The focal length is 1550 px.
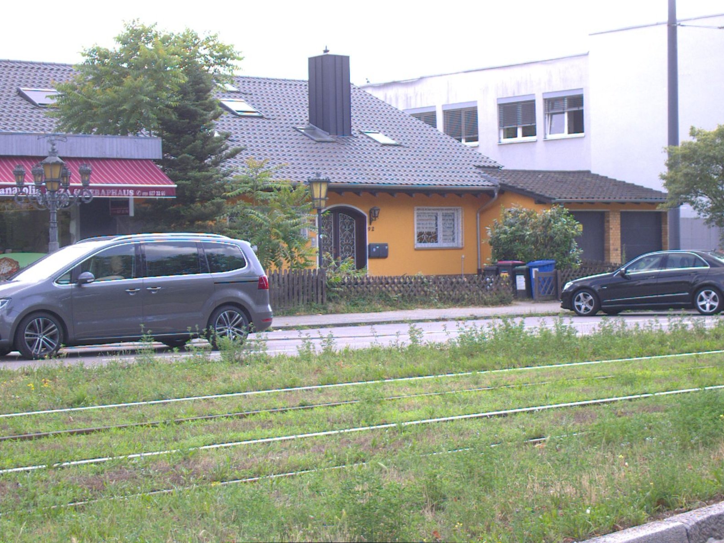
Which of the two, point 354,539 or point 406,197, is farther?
point 406,197

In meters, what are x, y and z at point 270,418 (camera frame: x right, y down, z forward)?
(-0.78, 1.25, 13.25)

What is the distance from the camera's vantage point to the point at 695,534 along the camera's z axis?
7.22m

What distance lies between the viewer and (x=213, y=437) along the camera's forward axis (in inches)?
470

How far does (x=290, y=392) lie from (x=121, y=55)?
25.9 meters

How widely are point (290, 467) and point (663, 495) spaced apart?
308 cm

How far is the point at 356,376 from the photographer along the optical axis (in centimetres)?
1677

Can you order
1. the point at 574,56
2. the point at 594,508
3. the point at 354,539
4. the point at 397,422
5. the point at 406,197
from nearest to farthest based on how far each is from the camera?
the point at 354,539, the point at 594,508, the point at 397,422, the point at 406,197, the point at 574,56

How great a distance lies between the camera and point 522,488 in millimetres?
8115

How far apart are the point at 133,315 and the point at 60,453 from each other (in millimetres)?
10859

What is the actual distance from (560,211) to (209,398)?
27.8 meters

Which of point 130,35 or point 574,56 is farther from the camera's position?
point 574,56

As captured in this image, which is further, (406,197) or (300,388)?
(406,197)

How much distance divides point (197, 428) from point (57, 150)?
23.8m

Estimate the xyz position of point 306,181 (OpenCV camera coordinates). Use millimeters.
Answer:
(-1325, -2124, 36900)

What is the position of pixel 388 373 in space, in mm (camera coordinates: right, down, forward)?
(287, 1111, 17019)

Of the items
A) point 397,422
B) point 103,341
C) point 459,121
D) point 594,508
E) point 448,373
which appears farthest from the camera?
point 459,121

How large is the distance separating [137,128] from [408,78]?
1190 inches

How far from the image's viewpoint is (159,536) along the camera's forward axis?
7.56 metres

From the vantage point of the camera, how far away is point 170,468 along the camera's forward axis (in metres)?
10.4

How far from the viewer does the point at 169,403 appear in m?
14.4

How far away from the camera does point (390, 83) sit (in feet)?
222

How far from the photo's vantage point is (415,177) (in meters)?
46.8
